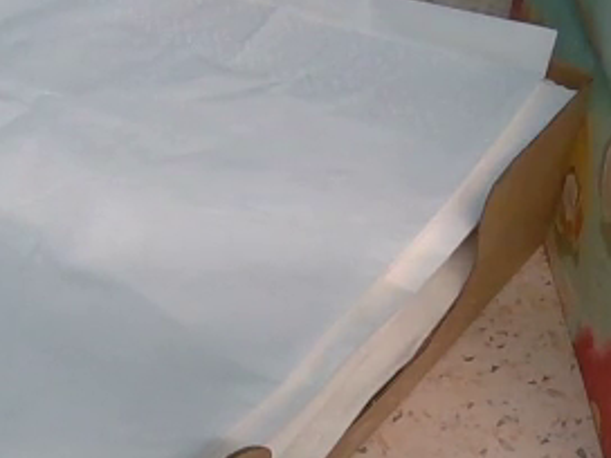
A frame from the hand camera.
(1) Can you tell me whether the spot at pixel (77, 447) or the spot at pixel (234, 113) is closer to the camera? Reply in plain English.
Solution: The spot at pixel (77, 447) is nearer.
(2) depth of the spot at pixel (129, 180)
Reply in plain English.
Solution: It's roughly 21.0 centimetres from the lens.
(3) Tell me if the spot at pixel (201, 236) is beyond 9.1 centimetres from the camera.
Solution: Yes
(4) Quick one: depth of the spot at pixel (266, 59)? Reply in plain English.
Solution: The depth is 25.3 centimetres.
